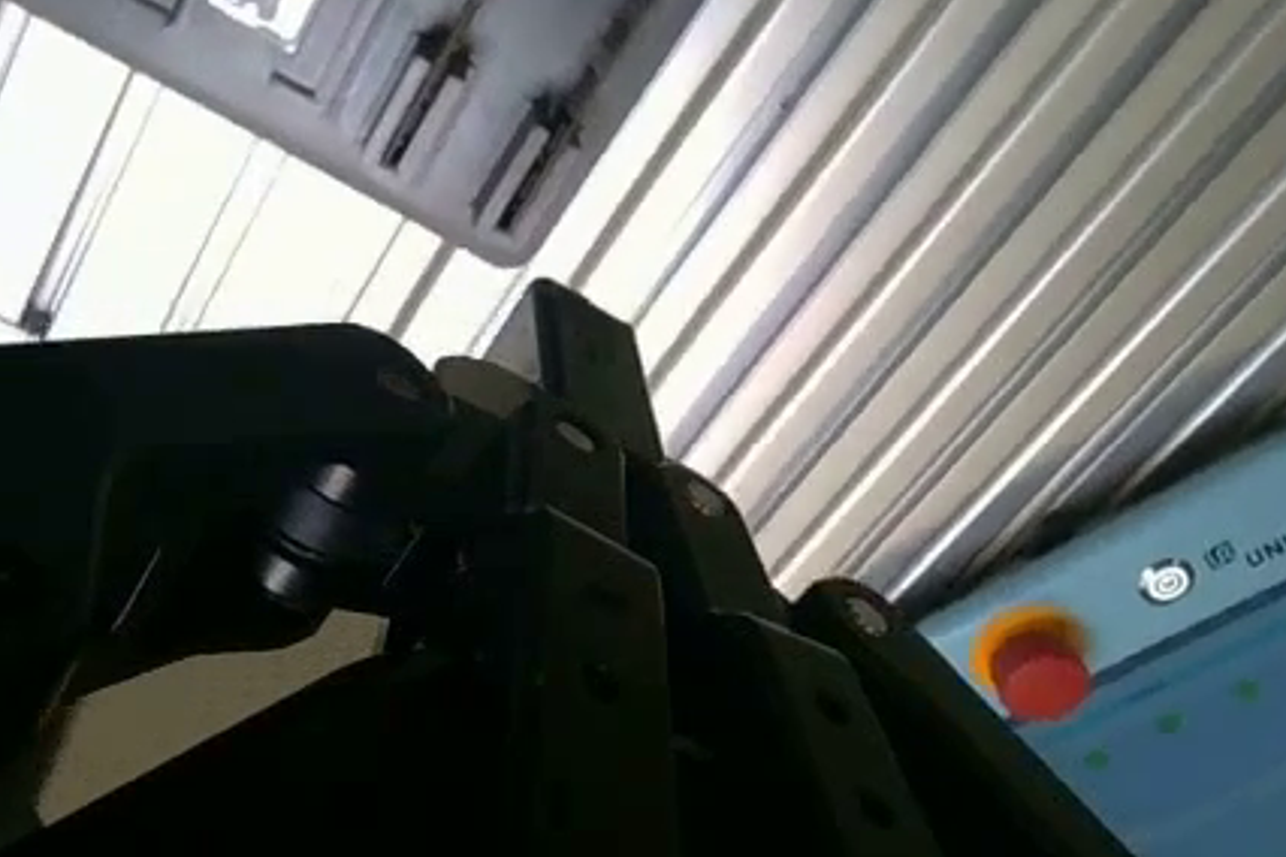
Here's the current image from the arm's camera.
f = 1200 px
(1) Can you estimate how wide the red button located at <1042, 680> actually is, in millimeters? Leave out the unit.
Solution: 30
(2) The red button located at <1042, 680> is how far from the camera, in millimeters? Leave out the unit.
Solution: 374
